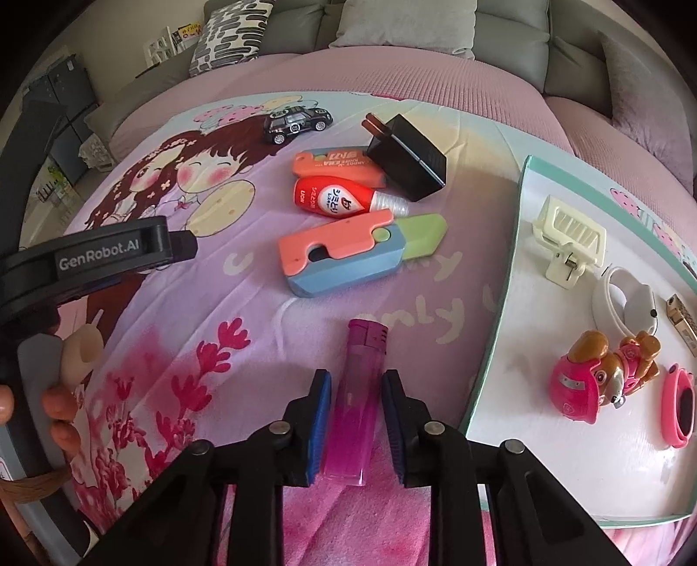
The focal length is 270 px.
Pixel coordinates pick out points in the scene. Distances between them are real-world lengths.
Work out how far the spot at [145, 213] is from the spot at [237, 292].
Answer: Somewhere around 182 millimetres.
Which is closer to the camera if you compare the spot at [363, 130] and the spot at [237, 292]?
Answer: The spot at [237, 292] sits closer.
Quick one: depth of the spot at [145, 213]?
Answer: Approximately 208 millimetres.
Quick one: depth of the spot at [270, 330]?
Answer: Depth: 142 millimetres.
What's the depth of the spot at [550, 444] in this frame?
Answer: It's roughly 98 millimetres from the lens.
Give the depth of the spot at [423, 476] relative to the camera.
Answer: Roughly 63 millimetres.
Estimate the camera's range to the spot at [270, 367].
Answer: Depth: 133 millimetres.
